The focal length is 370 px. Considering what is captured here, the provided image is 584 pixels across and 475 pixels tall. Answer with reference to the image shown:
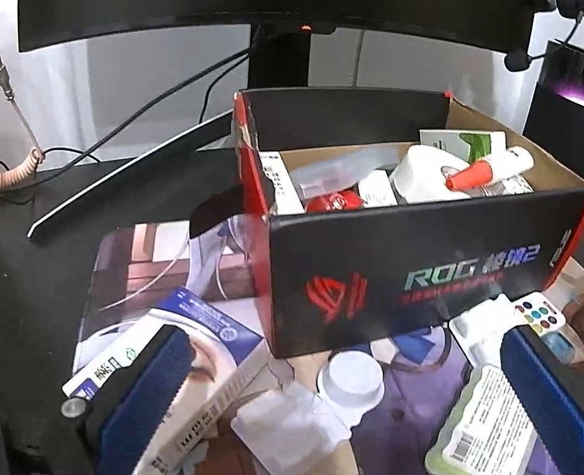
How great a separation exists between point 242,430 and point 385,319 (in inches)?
4.20

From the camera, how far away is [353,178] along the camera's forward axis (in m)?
0.27

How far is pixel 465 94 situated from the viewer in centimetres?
63.7

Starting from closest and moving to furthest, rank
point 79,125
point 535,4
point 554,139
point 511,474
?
point 511,474
point 535,4
point 554,139
point 79,125

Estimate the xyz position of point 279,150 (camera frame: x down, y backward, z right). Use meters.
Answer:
(-0.087, -0.366, -0.013)

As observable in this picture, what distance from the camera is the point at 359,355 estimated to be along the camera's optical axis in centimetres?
20.3

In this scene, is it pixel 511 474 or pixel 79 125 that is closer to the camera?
pixel 511 474

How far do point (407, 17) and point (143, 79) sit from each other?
39.9cm

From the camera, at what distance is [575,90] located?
36.0cm

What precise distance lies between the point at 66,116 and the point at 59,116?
1.3 centimetres

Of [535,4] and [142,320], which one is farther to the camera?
[535,4]

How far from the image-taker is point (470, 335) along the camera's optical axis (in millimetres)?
218

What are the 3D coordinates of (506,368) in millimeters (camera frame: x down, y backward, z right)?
(42, -97, 65)

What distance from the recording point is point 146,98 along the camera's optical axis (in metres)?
0.53

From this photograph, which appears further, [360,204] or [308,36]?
[308,36]

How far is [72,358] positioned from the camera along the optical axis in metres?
0.21

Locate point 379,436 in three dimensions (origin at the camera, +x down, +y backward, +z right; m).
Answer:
(0.110, -0.179, 0.044)

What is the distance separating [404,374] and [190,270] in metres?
0.18

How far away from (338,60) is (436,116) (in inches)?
8.95

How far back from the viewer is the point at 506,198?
6.99 inches

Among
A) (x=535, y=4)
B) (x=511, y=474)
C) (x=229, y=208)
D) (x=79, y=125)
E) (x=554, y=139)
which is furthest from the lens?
(x=79, y=125)

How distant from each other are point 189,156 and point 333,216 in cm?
34.0

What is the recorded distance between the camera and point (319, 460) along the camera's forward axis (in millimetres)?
169
